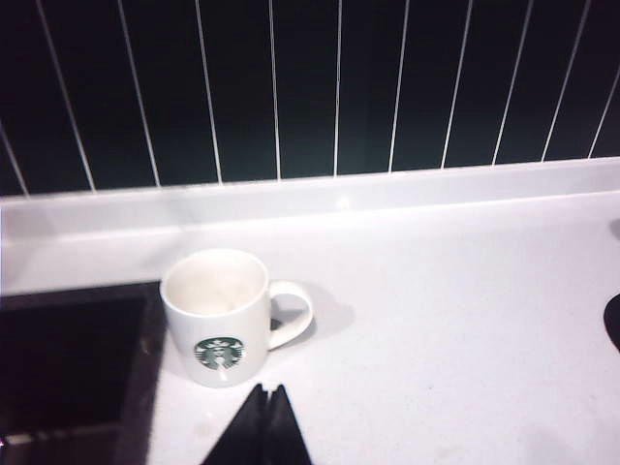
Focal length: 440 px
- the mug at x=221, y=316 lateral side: Left
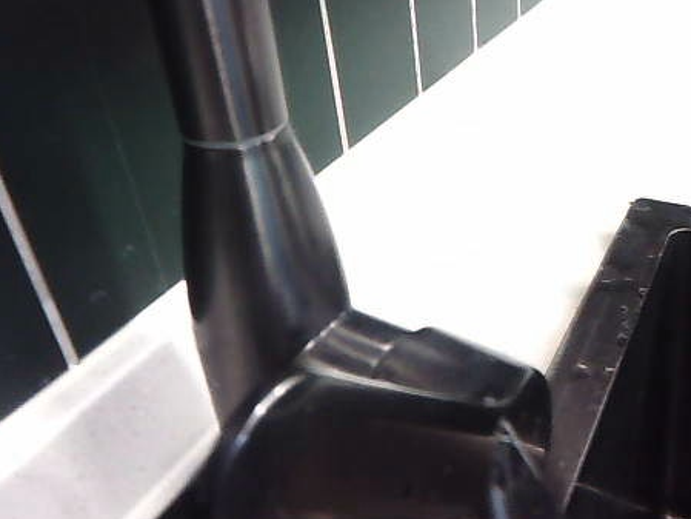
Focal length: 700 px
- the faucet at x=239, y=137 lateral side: Left
